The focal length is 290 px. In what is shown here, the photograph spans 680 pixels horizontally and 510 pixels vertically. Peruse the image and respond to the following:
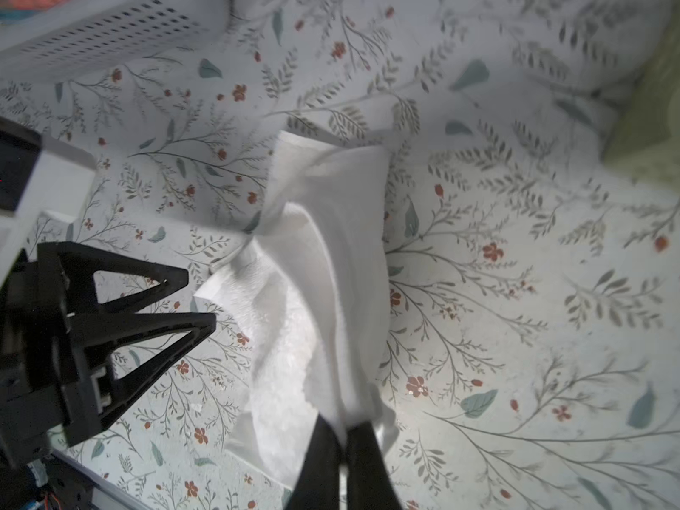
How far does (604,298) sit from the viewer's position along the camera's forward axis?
0.208 metres

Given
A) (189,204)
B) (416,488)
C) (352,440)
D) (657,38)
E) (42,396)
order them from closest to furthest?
(352,440)
(42,396)
(657,38)
(416,488)
(189,204)

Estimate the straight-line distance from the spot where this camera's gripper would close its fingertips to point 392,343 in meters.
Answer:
0.171

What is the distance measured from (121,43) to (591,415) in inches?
19.81

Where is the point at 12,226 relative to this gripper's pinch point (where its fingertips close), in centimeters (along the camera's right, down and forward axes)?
(-14.3, -6.0, 3.2)

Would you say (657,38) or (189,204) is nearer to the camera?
(657,38)

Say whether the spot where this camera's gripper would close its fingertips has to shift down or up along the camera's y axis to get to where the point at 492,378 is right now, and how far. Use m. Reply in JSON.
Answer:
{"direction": "down", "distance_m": 0.046}

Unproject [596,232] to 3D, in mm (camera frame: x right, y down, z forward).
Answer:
(190, -16, 207)

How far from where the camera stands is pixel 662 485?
0.205 metres

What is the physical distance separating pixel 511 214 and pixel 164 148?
355 millimetres

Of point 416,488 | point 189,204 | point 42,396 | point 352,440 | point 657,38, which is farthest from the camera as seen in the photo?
point 189,204

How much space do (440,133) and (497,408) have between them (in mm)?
218

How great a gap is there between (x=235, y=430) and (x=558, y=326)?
12.50 inches

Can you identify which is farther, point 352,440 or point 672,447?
point 672,447

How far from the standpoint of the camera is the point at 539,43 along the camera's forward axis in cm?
21.0

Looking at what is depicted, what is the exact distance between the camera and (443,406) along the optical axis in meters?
0.248

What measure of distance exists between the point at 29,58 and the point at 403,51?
1.199ft

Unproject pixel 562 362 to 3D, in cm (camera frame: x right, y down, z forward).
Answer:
(17.2, 7.8, 21.9)

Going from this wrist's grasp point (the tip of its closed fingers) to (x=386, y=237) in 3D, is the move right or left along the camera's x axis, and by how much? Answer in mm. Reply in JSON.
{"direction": "right", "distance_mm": 40}

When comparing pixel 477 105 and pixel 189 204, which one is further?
pixel 189 204

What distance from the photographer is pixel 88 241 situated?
14.36 inches

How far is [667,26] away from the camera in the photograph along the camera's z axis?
18.7 centimetres

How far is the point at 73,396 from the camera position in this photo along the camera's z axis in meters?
0.144

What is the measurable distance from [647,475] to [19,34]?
0.577 m

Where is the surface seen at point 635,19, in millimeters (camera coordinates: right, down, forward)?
(207, -154, 192)

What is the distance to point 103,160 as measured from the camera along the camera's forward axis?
0.350 metres

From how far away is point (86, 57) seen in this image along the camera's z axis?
29.6cm
